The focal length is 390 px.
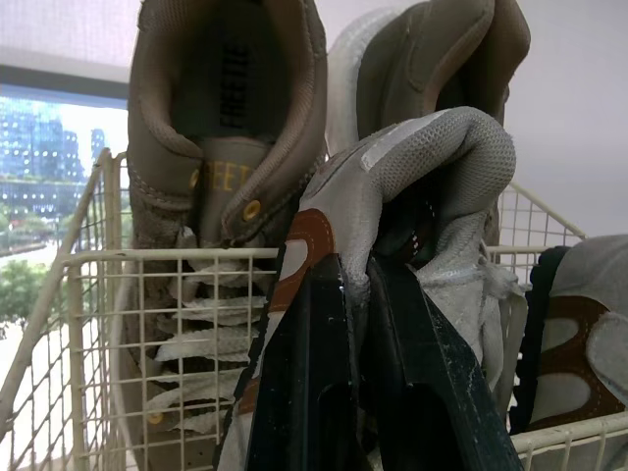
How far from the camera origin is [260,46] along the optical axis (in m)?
0.146

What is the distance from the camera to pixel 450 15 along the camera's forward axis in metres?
0.145

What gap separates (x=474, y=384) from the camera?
6.2 centimetres

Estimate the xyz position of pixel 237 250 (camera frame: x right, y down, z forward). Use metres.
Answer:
(-0.030, 0.007, 0.141)

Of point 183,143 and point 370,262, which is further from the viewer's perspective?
point 183,143

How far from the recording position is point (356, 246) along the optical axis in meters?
0.087

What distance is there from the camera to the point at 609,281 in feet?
0.459

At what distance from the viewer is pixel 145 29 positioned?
0.124m

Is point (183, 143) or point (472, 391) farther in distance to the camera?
point (183, 143)

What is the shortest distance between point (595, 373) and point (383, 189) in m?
0.109

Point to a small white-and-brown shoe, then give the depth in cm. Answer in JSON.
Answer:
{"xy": [432, 158], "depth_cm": 8.9}

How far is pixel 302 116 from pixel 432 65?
0.188ft

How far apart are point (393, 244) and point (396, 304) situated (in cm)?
2.7

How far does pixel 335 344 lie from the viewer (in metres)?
0.065

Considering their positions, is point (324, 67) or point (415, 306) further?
point (324, 67)

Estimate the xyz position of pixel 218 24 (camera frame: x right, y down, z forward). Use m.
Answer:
(-0.037, -0.075, 0.138)

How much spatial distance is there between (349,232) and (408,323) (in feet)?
0.090

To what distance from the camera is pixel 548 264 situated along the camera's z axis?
162 mm
